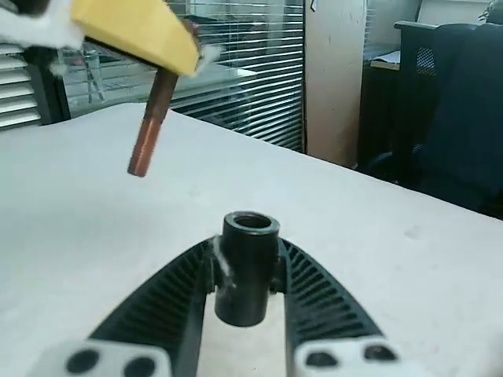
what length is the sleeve Approximately 1.6 in.
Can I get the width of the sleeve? Approximately 0.8 in.
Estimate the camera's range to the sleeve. Approximately 4.8 in.
